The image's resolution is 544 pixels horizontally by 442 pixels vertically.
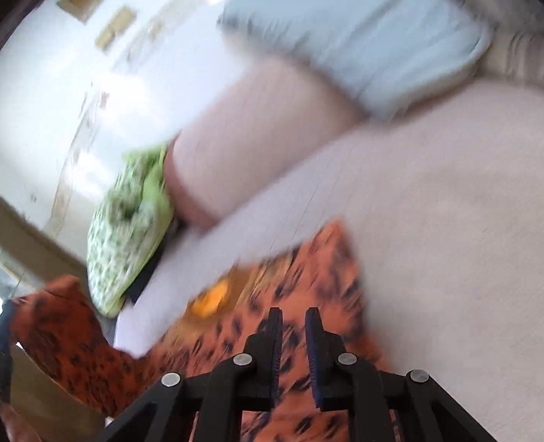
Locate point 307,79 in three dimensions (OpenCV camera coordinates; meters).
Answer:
(0.064, -0.291, 0.414)

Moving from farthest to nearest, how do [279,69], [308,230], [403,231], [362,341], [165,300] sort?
1. [165,300]
2. [279,69]
3. [308,230]
4. [403,231]
5. [362,341]

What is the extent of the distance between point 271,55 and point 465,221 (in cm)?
55.8

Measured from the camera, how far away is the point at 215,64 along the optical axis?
62.3cm

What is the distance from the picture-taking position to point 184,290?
48.9 cm

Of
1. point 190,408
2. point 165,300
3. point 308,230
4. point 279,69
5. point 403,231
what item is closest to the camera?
point 190,408

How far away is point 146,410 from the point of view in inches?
1.96

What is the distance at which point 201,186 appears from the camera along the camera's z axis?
544 mm

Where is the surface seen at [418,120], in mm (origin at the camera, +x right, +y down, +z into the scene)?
(244, -185, 324)

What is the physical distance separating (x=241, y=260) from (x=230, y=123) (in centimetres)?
29.9

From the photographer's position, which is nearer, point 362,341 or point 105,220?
point 362,341

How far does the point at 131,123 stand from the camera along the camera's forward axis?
715 mm

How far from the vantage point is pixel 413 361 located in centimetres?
14.9

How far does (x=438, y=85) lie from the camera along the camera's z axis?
0.254 meters

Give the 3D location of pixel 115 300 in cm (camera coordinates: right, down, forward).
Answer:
(-52.5, 23.9, 62.3)

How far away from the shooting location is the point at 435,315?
16.1 centimetres

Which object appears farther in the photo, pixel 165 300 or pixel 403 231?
pixel 165 300

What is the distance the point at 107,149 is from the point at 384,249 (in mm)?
1010

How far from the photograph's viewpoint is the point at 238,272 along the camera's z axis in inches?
14.57

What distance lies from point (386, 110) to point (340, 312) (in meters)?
0.298

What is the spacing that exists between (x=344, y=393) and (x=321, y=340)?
29 millimetres

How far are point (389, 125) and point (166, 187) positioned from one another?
1.799 feet

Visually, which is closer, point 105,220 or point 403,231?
point 403,231
